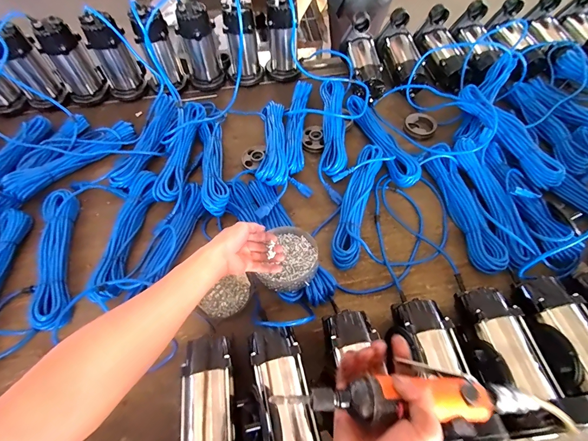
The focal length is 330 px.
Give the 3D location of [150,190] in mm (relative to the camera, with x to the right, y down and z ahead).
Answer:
(-367, -77, 834)

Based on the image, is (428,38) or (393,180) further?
(428,38)

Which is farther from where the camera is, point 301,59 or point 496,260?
point 301,59

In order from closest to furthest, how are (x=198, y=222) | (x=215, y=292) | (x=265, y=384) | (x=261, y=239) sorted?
1. (x=265, y=384)
2. (x=261, y=239)
3. (x=215, y=292)
4. (x=198, y=222)

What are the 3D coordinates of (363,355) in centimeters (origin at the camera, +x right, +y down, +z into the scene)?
(7.5, 14.7, 35.3)

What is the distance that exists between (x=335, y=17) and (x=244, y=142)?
2.977 feet

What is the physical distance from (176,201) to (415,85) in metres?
0.80

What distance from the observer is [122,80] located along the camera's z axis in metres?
1.04

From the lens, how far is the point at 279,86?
1.15 metres

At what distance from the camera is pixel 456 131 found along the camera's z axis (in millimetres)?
936

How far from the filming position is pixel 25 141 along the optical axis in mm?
925

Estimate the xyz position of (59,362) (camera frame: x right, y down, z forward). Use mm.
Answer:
(-229, 139, 318)

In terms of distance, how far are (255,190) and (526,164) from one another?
0.69 meters

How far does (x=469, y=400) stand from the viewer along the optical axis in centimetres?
32.1

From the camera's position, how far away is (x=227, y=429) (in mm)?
499

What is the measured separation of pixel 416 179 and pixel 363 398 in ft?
2.05

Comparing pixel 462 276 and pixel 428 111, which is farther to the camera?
pixel 428 111

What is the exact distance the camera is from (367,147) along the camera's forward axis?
0.86 m

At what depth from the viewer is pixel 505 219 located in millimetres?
755

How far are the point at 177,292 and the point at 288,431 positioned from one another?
0.28m

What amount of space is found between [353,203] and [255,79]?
0.61 metres

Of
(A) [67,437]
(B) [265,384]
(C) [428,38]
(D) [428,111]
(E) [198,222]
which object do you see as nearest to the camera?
(A) [67,437]

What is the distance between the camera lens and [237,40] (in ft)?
3.18
